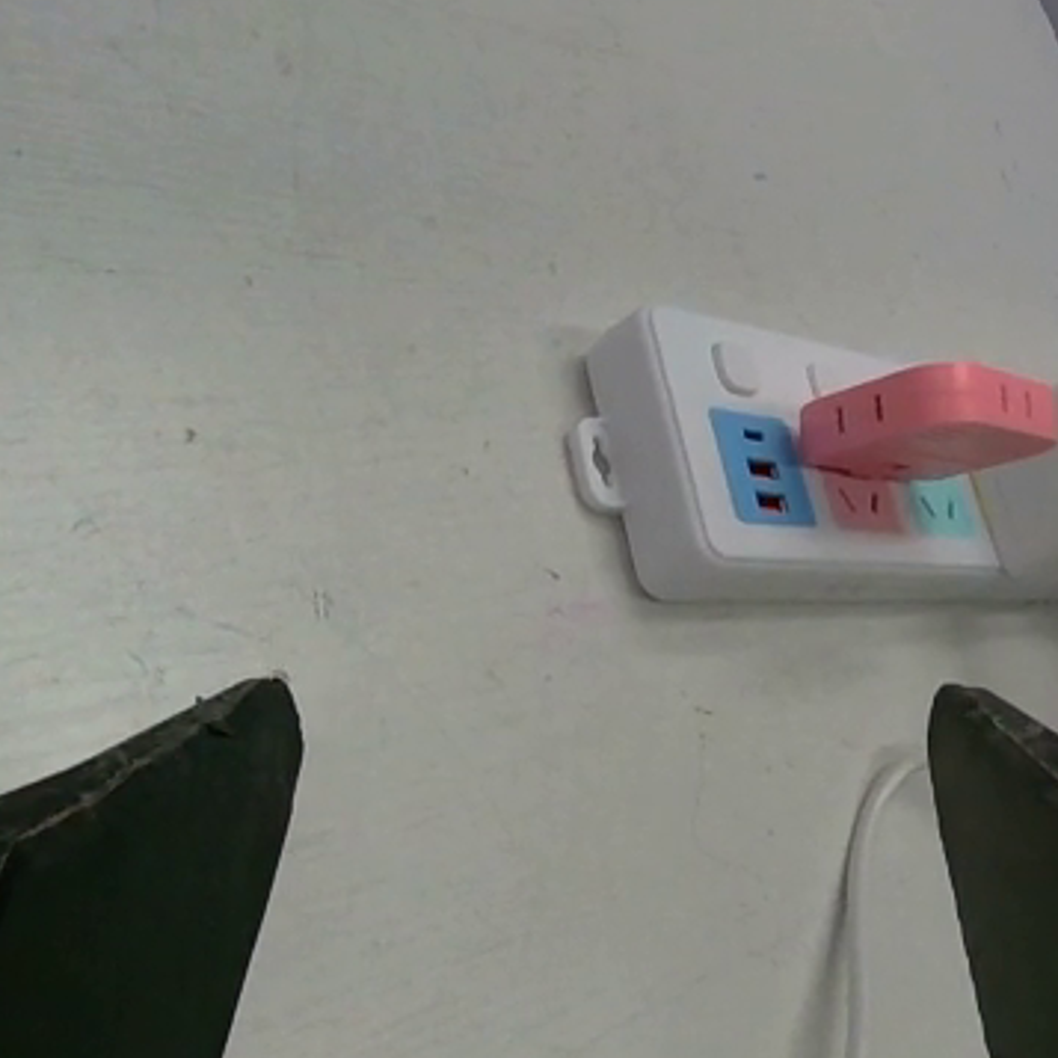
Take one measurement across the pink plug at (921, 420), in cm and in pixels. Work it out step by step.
Real span ≈ 7.0 cm
Edge pixels: (801, 420), (1056, 420)
Apparent span = 1056 − 801 = 255 px
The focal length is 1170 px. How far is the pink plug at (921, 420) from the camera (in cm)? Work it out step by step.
Depth = focal length × real span / apparent span = 1170 × 7.0 / 255 = 32.1 cm
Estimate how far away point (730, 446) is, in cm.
31.7
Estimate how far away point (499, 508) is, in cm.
29.6
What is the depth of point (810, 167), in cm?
47.1
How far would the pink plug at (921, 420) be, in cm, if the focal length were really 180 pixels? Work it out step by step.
Depth = focal length × real span / apparent span = 180 × 7.0 / 255 = 4.9 cm
